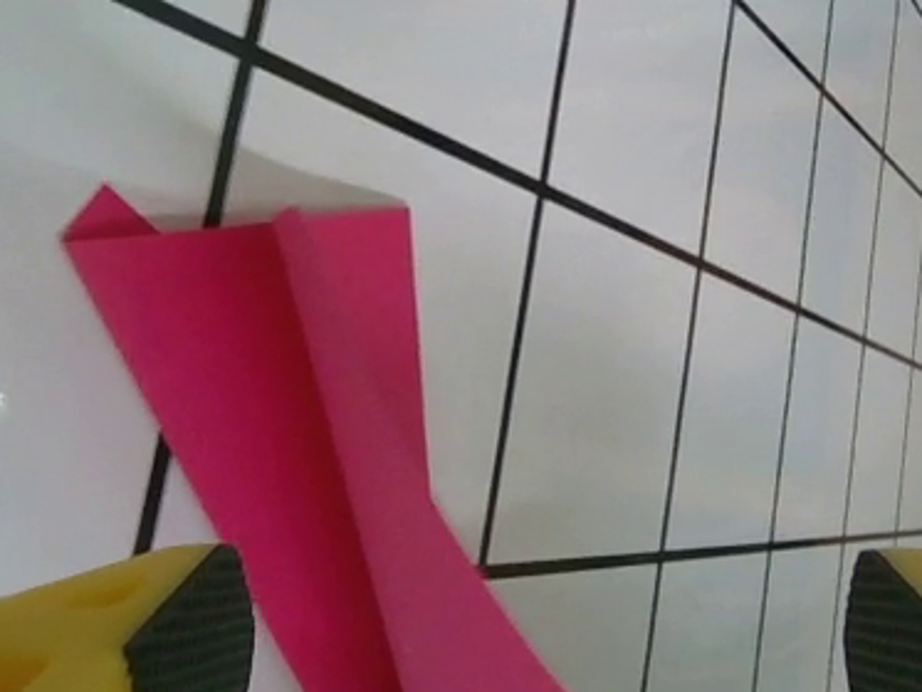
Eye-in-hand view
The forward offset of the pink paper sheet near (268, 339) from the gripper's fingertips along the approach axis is 8.9 cm.
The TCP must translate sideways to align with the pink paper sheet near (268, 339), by 5.3 cm left.
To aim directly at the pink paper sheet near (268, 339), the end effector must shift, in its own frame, down.
